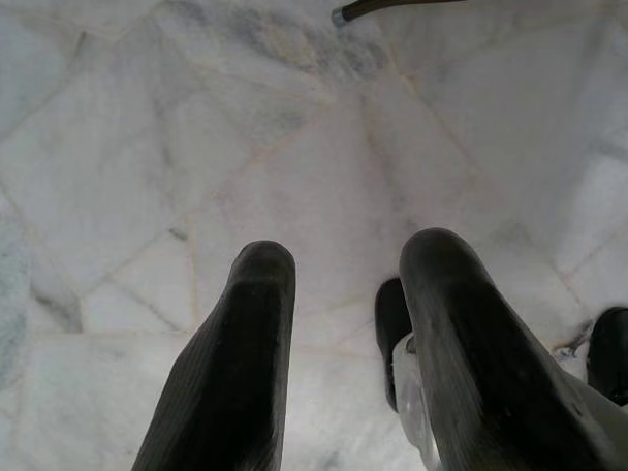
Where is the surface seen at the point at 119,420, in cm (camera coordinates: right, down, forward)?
(-30.4, 29.0, 65.9)

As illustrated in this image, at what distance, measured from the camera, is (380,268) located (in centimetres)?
61.6

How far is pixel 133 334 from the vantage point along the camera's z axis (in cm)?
66.0

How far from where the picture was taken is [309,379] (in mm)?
625

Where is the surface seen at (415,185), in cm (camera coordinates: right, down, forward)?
(14.9, -7.3, 61.4)

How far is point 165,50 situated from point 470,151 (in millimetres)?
498

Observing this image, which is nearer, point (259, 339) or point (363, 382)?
point (259, 339)

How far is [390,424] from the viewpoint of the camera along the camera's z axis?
23.92 inches

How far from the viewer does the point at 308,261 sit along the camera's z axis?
62.8 cm

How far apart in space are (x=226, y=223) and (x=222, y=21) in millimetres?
320

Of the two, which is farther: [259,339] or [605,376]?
[605,376]

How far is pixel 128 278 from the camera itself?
66.4 cm

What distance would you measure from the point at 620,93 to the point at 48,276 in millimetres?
916

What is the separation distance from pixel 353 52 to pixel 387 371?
477 mm

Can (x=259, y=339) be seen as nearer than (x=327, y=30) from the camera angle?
Yes

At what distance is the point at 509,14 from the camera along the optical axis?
615 mm

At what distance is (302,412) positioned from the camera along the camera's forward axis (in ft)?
2.052
